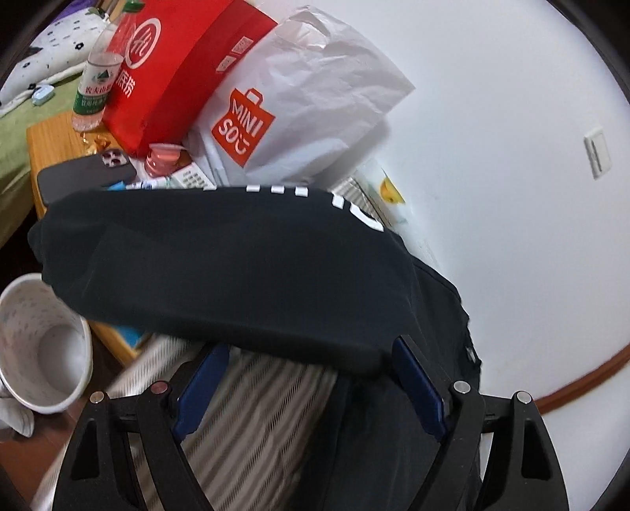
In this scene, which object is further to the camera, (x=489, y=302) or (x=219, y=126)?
(x=489, y=302)

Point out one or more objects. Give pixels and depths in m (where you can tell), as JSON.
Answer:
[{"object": "phone", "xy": [83, 177]}, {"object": "white bin", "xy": [39, 346]}, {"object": "wooden nightstand", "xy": [51, 138]}, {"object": "red bag", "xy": [173, 67]}, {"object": "water bottle", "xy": [97, 90]}, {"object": "white Miniso bag", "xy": [299, 102], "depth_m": 0.233}]

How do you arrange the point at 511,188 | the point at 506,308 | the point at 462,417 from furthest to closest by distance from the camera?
the point at 506,308, the point at 511,188, the point at 462,417

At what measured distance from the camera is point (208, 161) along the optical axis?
322 mm

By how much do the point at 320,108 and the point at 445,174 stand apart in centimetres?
22.2

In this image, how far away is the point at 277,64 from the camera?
20.1 cm

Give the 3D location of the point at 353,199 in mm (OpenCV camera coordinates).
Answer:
(54, -92, 307)

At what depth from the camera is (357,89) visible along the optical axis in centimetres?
22.7

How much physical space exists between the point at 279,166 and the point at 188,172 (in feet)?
0.46

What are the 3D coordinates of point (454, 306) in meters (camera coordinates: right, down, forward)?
(0.243, 0.063, 0.359)

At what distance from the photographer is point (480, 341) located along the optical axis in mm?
447

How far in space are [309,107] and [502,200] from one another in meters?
0.34

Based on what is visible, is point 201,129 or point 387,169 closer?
point 201,129

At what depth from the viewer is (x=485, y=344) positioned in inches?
17.55

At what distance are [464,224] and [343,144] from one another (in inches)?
9.54

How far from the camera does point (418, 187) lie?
0.35 m

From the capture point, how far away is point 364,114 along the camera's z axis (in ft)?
0.86

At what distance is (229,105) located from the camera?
0.26 metres
